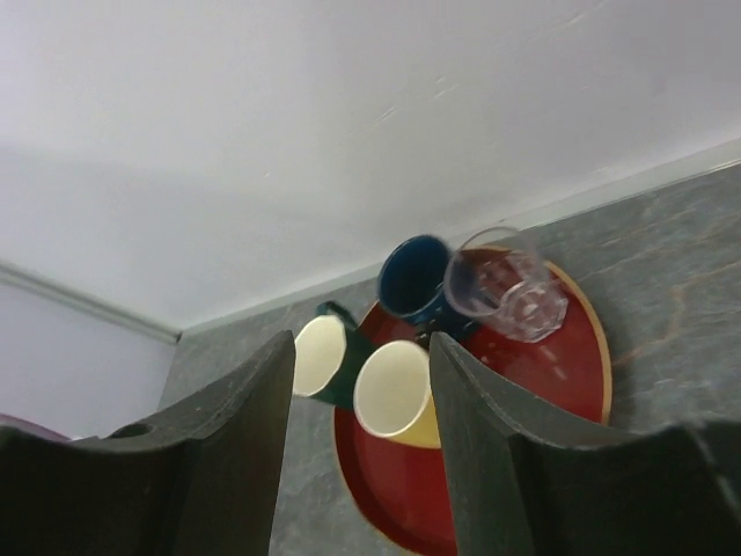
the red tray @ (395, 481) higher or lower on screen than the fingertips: lower
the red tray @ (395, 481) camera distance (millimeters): 454
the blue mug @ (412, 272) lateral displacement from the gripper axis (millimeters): 51 to the right
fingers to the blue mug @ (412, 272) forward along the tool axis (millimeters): 240
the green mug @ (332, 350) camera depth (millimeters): 434
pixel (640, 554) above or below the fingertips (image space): below
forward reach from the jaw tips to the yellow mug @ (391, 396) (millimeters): 91
